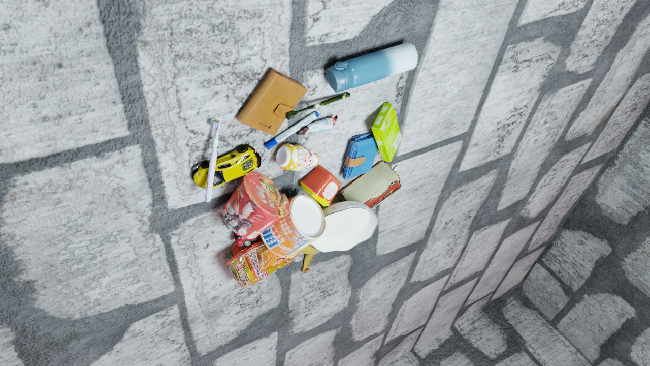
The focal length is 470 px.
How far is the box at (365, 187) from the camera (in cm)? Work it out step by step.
Opposite edges: (342, 201), (390, 166)
True span across the line of sight ~ 17.3 cm
Apparent span = sqrt((390 - 342)**2 + (201 - 166)**2) = 59 px
Distance = focal length * true span / apparent span = 470 * 17.3 / 59 = 137.8 cm
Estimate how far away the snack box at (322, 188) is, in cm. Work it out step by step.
Opposite edges: (302, 177), (331, 203)
True span across the line of sight ~ 10.3 cm
Apparent span = sqrt((331 - 302)**2 + (203 - 177)**2) = 39 px
Distance = focal length * true span / apparent span = 470 * 10.3 / 39 = 124.1 cm
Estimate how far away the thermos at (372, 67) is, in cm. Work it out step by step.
Opposite edges: (327, 80), (418, 53)
True span across the line of sight ~ 21.4 cm
Apparent span = sqrt((418 - 327)**2 + (80 - 53)**2) = 95 px
Distance = focal length * true span / apparent span = 470 * 21.4 / 95 = 105.9 cm
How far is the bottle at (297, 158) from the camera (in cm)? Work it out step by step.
Opposite edges: (275, 155), (319, 159)
True span across the line of sight ~ 10.6 cm
Apparent span = sqrt((319 - 275)**2 + (159 - 155)**2) = 44 px
Distance = focal length * true span / apparent span = 470 * 10.6 / 44 = 113.2 cm
